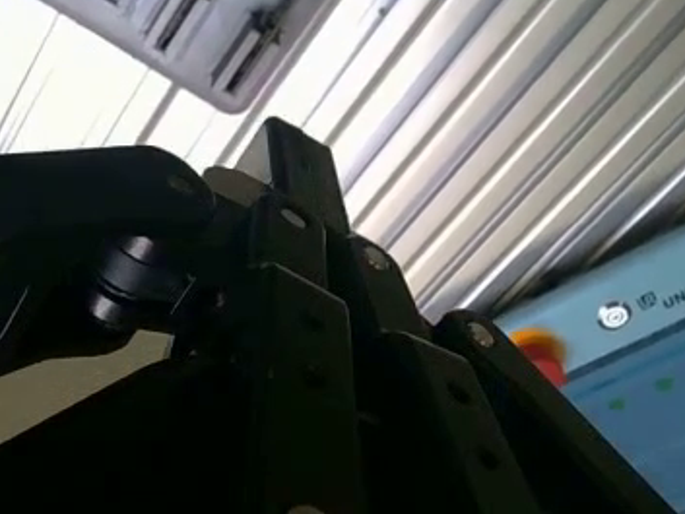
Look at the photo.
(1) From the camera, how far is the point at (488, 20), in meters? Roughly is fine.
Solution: 0.36 m
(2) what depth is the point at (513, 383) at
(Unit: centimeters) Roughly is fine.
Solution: 11 cm
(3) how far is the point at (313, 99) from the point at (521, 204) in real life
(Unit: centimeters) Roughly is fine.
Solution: 12 cm
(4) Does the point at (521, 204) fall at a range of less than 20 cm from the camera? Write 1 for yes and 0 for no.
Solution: 0
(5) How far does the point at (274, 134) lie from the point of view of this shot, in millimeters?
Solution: 147 mm
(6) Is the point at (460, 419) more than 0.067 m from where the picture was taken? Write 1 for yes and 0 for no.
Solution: 1
